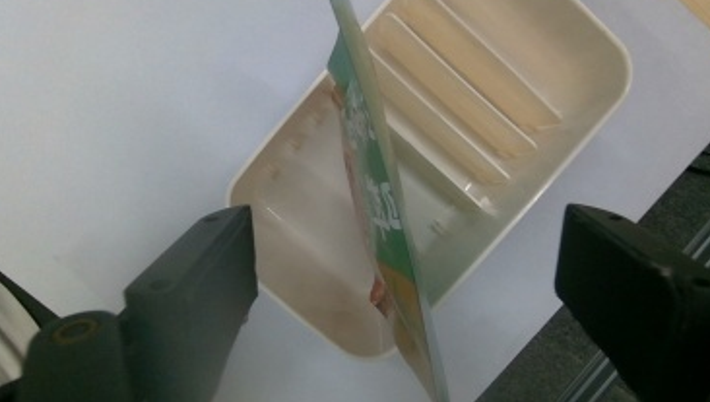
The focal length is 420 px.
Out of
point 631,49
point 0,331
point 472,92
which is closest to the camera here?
point 472,92

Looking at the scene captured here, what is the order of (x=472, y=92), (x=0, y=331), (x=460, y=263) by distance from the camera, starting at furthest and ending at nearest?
(x=0, y=331)
(x=472, y=92)
(x=460, y=263)

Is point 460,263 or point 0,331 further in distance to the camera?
point 0,331

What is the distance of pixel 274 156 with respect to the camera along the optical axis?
31.1 centimetres

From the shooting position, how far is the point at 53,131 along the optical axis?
328mm

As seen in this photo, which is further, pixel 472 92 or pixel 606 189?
pixel 606 189

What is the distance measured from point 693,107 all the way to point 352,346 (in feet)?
1.03

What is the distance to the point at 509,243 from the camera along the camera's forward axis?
0.33m

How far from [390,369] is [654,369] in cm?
29.4

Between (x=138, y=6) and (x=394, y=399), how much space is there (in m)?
0.36

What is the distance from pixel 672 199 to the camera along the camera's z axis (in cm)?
102.1

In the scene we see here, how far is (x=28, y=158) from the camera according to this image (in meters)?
0.33

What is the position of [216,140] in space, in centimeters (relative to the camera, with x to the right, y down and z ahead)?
(-10.5, -4.6, 32.4)

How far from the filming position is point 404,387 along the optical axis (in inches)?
13.52

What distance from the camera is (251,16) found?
1.029ft

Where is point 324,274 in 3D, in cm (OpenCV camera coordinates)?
(-2.3, 5.7, 32.8)

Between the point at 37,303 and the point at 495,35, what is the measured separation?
524mm

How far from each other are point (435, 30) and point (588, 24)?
0.10 m

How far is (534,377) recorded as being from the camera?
1093 millimetres

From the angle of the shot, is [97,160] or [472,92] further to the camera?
[97,160]

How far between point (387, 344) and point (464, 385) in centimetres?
11.9

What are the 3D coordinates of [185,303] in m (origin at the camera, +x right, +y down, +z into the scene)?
(-0.026, 0.016, 0.067)

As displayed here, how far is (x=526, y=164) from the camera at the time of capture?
0.890ft
